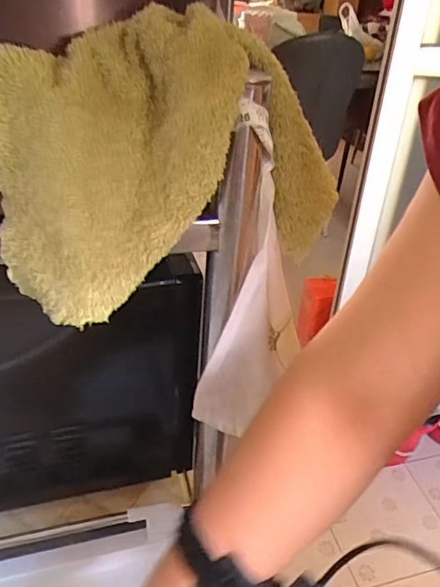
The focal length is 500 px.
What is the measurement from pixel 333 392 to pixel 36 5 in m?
0.390

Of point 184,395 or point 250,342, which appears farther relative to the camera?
point 184,395

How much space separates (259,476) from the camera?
306mm

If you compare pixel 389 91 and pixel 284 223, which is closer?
pixel 284 223

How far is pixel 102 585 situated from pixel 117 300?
0.343m

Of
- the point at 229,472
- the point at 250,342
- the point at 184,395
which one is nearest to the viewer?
the point at 229,472

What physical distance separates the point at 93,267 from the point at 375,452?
0.204 meters

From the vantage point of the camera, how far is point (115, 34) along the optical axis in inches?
10.24

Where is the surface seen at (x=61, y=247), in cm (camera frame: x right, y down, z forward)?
(-8.0, -2.3, 25.6)

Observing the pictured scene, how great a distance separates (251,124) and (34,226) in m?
0.127

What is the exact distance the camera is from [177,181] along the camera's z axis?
251mm

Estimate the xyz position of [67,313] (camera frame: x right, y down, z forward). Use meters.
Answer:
(-0.081, 0.011, 0.269)

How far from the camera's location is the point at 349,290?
4.731ft

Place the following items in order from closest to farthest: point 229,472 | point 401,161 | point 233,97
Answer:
point 233,97, point 229,472, point 401,161

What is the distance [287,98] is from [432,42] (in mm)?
1021

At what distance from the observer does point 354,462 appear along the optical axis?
309 mm

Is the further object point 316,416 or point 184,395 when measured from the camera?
point 184,395

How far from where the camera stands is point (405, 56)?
1.091 meters

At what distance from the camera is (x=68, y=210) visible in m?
0.250

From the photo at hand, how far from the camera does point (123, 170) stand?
261 millimetres

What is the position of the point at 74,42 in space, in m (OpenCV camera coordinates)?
(-0.069, -0.120, 0.247)

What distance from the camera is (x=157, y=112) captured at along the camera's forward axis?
0.843 feet

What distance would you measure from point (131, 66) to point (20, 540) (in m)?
0.382
